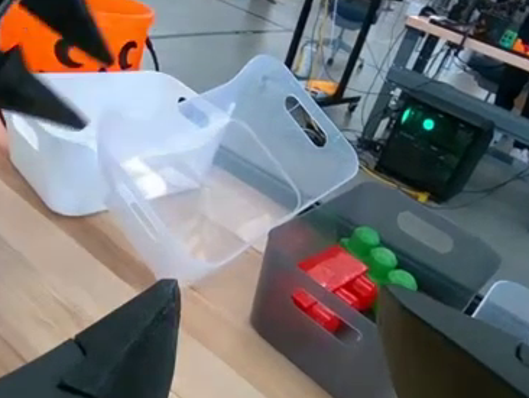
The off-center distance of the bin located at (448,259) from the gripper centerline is 189 mm to the right.
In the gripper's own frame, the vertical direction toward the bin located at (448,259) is down.
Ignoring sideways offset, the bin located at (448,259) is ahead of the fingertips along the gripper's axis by 304 mm.
